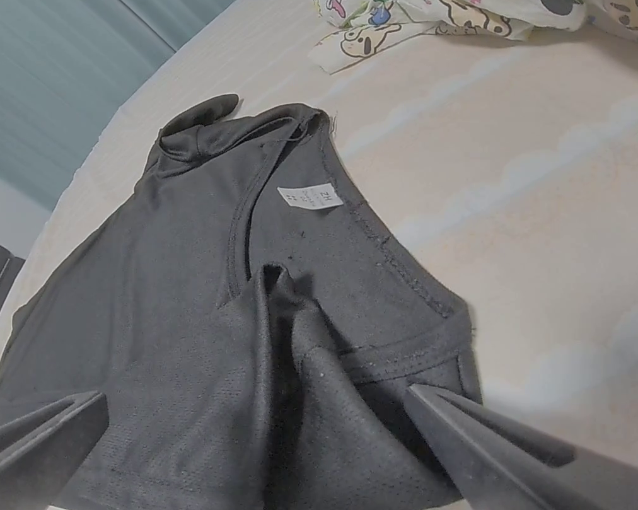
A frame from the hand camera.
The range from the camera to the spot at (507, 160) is 136mm.
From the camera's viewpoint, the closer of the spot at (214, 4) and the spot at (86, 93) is the spot at (214, 4).
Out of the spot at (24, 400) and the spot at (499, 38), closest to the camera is the spot at (499, 38).
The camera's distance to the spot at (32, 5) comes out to 919mm.
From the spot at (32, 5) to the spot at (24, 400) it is 1856mm.
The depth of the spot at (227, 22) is 729mm.
